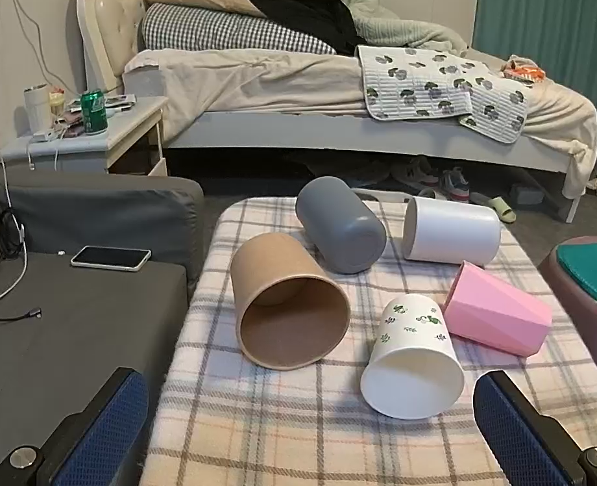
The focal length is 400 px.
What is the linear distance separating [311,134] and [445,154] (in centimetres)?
52.6

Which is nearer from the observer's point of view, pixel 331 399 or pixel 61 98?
pixel 331 399

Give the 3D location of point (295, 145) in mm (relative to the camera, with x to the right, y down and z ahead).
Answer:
(-12, -362, 1454)

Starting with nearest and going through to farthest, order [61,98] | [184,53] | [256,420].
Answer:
[256,420] → [61,98] → [184,53]

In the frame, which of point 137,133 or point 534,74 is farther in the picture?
point 534,74

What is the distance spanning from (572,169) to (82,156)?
181.7 centimetres

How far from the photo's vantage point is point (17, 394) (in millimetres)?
463

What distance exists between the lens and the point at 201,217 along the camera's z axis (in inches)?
31.34

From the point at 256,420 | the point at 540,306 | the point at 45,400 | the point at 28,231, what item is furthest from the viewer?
the point at 28,231

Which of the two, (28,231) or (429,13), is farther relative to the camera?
(429,13)

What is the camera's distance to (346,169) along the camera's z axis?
1849mm

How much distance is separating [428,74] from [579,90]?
8.056 ft

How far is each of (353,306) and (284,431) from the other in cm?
15.1

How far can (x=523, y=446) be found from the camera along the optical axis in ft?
0.24

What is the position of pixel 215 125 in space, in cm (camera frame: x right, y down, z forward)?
(-30.7, -43.5, 142.0)

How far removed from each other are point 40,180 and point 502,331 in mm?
887

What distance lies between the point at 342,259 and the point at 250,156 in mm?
1555

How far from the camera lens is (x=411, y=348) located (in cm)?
24.6

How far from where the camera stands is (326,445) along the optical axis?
0.833ft

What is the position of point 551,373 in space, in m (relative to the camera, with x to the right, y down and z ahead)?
(0.234, 0.119, 0.301)

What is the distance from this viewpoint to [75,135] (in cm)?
93.2

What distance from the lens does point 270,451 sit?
249 mm

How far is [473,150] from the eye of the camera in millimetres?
1445
